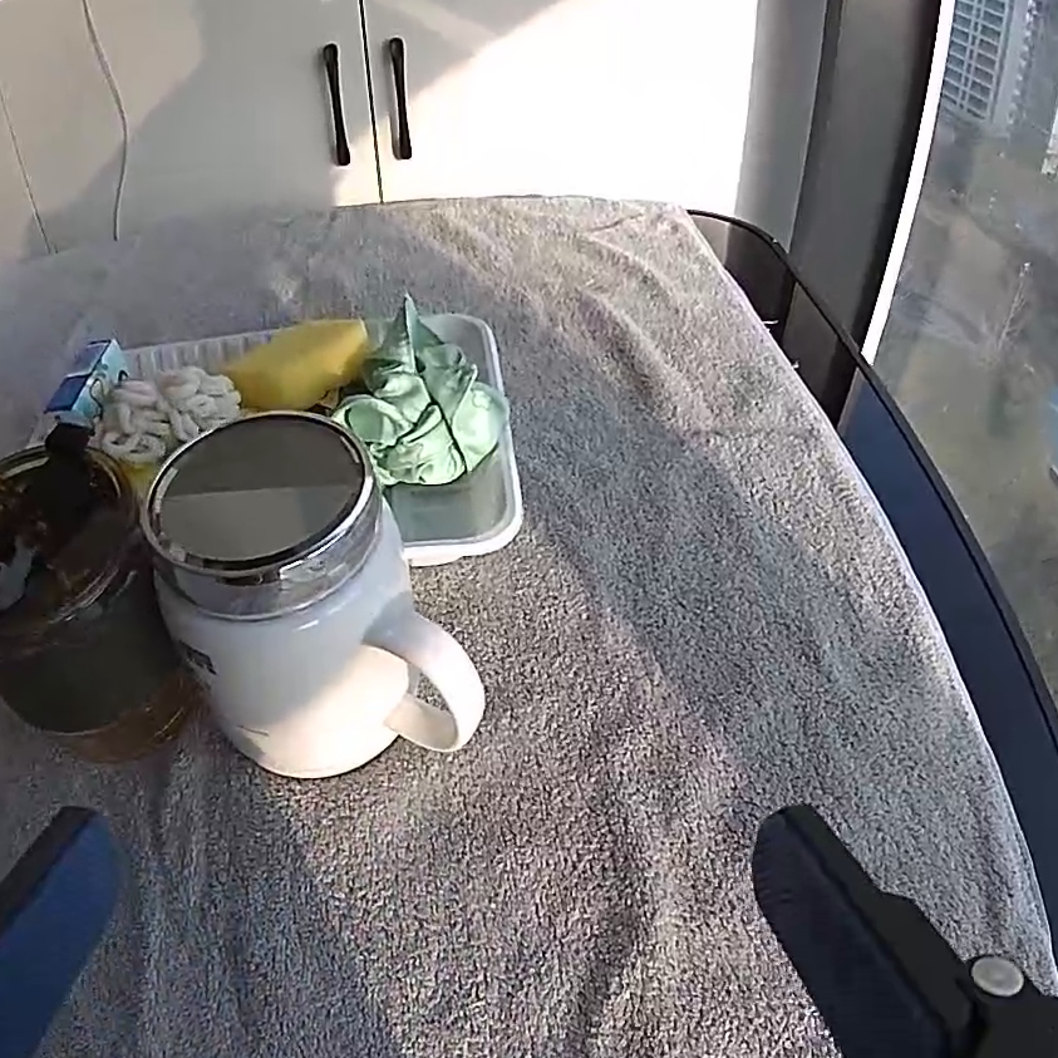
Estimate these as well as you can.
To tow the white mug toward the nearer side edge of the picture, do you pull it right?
no
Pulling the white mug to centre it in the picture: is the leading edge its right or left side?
right
